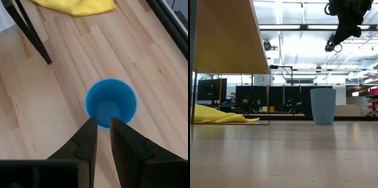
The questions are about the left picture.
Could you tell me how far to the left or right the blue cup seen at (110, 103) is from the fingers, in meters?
right: 0.033 m

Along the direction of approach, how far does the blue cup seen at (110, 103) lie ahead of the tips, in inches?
9.1 in

